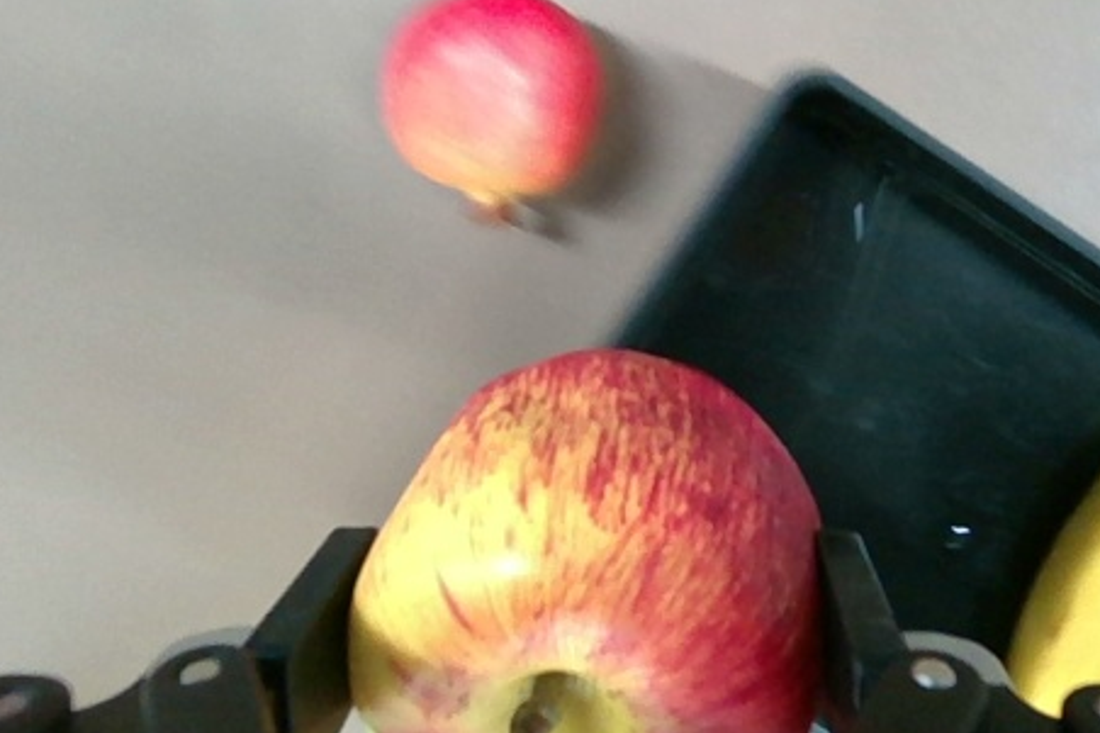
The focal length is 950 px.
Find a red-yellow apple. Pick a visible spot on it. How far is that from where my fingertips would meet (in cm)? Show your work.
Where the fingertips would meet: at (593, 598), depth ~ 16.4 cm
Red-yellow apple: at (585, 583), depth ~ 12.0 cm
Ahead = object depth - fingertip depth = 12.0 - 16.4 = -4.4 cm
Right of the fingertips ~ 0.2 cm
Down from the fingertips ~ -1.9 cm
Straight-line distance = sqrt(ahead**2 + right**2 + down**2) = sqrt((-4.4)**2 + 0.2**2 + (-1.9)**2) = 4.8 cm
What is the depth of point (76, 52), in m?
0.415
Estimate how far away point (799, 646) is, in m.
0.129
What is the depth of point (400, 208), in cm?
40.1
